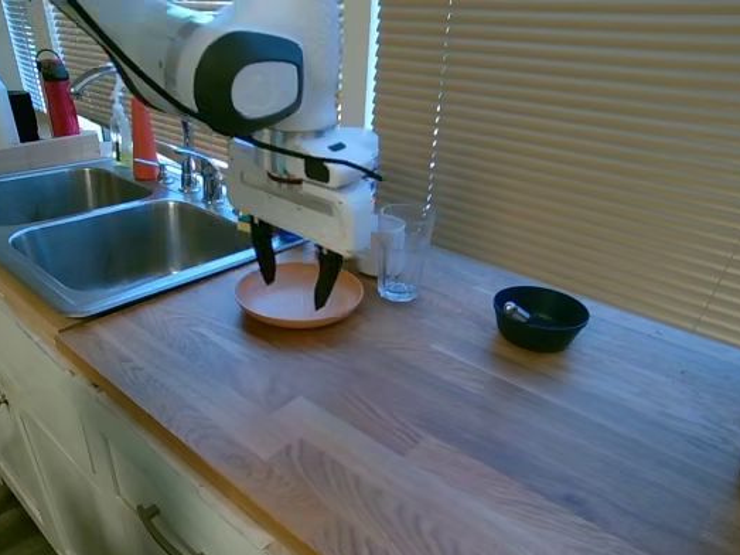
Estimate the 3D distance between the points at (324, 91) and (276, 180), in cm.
10.3
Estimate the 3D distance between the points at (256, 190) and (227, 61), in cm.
20.4
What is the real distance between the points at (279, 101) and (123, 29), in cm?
15.6
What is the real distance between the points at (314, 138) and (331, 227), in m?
0.091
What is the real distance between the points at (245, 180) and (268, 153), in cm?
9.2
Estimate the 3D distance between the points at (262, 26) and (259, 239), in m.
0.266
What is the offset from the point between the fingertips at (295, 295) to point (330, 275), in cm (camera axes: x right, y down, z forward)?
4.2, -1.8, -6.2
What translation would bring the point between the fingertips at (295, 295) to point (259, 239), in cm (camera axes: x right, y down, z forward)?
-4.3, -6.7, -2.1
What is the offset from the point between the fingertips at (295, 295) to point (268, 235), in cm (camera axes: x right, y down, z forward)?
-3.3, -7.1, -2.6
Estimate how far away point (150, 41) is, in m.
0.493
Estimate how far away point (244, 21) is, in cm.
45.9
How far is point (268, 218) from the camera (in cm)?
65.4
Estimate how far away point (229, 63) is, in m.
0.447
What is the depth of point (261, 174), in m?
0.628
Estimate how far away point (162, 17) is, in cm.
49.6
